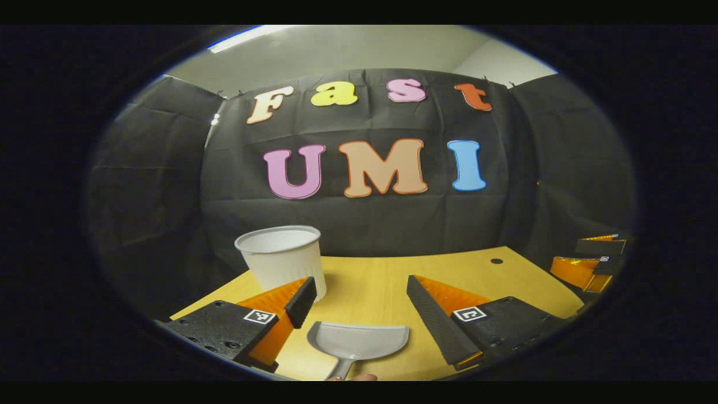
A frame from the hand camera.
Input: distance pixel (280, 308) and pixel (452, 299)
A) 16 centimeters B) 10 centimeters
Output: B
Input: Guess how far pixel (443, 329) is from the lens.
A) 4 centimeters B) 6 centimeters
Output: B
Input: Assess if pixel (452, 299) is at a larger distance from the camera than pixel (443, 323).
A) Yes B) No
Output: A
Input: Distance of pixel (277, 319) from the lens?
A) 14 centimeters B) 66 centimeters C) 31 centimeters D) 7 centimeters
Output: D
